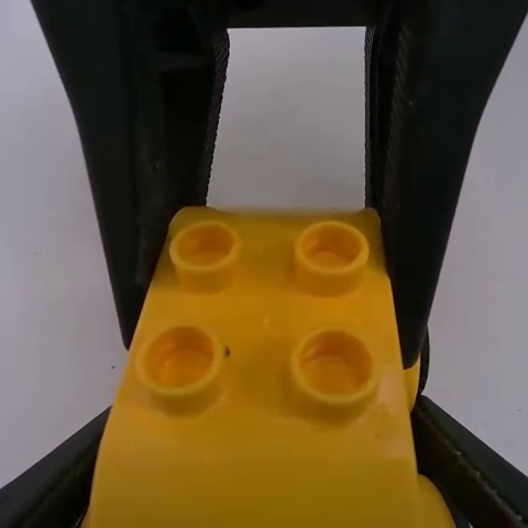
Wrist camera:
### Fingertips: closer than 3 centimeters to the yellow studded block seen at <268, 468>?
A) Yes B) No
B) No

